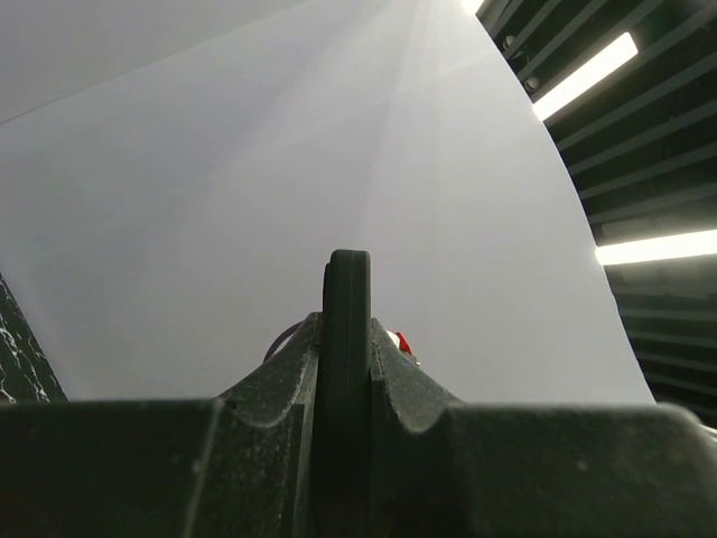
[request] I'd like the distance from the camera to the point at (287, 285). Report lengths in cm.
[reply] I'd say 76.9 cm.
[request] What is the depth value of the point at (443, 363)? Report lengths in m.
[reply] 0.793 m.
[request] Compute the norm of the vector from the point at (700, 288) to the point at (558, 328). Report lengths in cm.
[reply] Close to 232.0 cm.
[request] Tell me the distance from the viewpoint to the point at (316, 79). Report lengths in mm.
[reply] It's about 800 mm away.
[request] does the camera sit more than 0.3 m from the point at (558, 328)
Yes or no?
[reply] Yes
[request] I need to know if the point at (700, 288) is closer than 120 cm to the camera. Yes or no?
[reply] No
